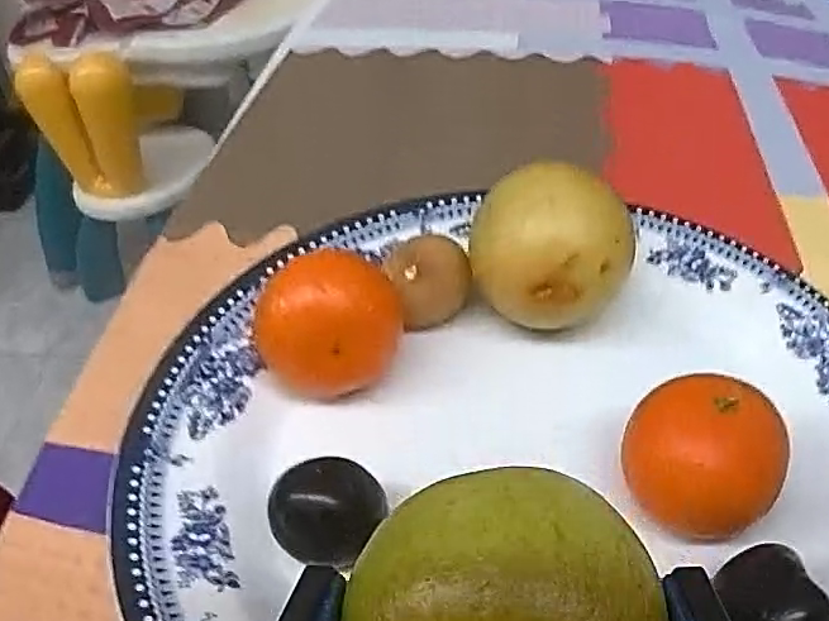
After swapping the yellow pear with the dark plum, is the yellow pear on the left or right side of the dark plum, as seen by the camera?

left

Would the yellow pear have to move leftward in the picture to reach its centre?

yes

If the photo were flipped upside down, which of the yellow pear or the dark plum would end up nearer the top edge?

the dark plum

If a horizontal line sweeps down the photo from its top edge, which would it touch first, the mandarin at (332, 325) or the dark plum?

the mandarin

